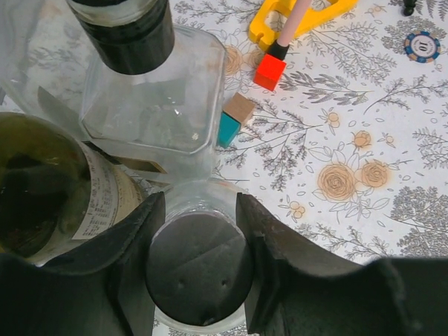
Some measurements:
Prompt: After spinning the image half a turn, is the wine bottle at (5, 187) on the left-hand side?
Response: no

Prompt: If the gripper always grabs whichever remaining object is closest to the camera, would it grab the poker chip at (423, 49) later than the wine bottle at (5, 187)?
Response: yes

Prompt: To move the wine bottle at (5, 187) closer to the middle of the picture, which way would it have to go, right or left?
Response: right

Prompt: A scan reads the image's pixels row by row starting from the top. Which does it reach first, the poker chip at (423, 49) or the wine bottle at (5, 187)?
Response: the poker chip

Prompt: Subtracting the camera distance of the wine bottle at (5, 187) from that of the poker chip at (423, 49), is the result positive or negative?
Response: positive

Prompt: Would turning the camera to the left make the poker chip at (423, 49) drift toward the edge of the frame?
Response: yes

